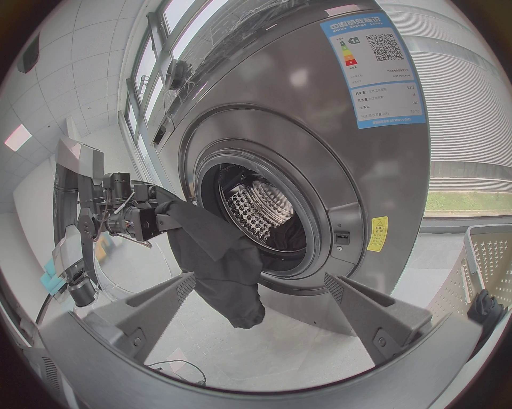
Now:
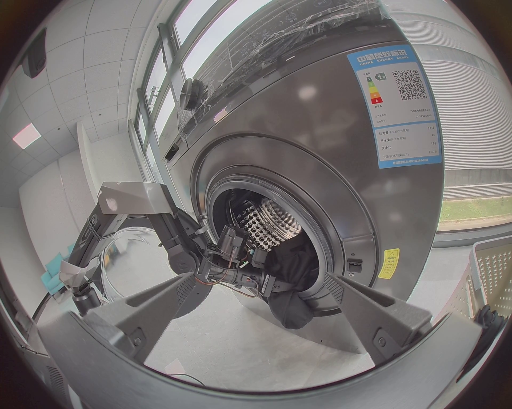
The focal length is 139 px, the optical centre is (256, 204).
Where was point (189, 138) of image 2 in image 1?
[175, 118]
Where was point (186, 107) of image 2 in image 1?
[171, 87]
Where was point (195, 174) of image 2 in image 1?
[183, 154]
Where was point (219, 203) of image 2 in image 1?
[207, 183]
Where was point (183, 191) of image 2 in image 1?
[173, 174]
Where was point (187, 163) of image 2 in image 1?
[174, 143]
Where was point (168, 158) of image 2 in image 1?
[156, 142]
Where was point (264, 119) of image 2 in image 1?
[243, 90]
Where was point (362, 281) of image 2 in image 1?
[350, 254]
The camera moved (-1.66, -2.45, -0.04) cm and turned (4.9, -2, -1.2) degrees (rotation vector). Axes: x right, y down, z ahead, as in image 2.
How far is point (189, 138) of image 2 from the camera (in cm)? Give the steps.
In image 1: (175, 118)
Lens distortion: too large to triangulate
Depth by eye: about 25.4 cm
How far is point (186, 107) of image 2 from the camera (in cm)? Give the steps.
In image 1: (171, 87)
Lens distortion: too large to triangulate
Depth by eye: about 19.6 cm
